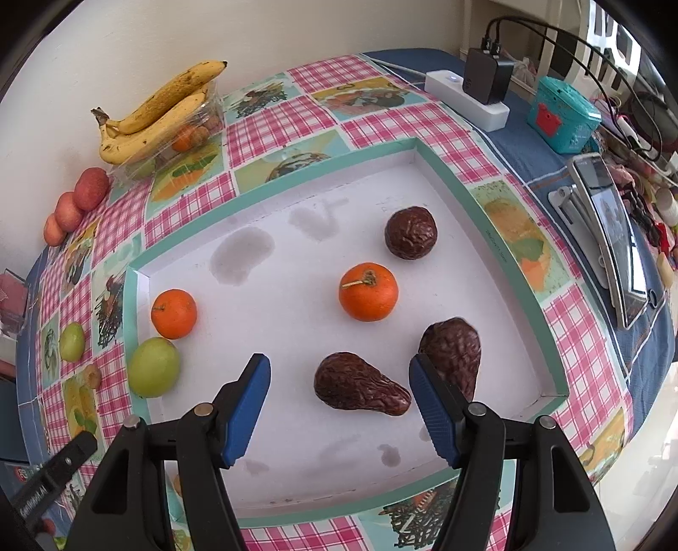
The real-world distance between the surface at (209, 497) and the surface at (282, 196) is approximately 20.5 centimetres.
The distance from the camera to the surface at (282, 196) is 20.1 centimetres.
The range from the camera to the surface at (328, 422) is 15.0 centimetres.
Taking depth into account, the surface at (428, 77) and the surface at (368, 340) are 33.5 centimetres apart.
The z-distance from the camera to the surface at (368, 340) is 16.4 centimetres.
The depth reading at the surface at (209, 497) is 4.0 centimetres.
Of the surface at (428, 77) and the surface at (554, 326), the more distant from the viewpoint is the surface at (428, 77).
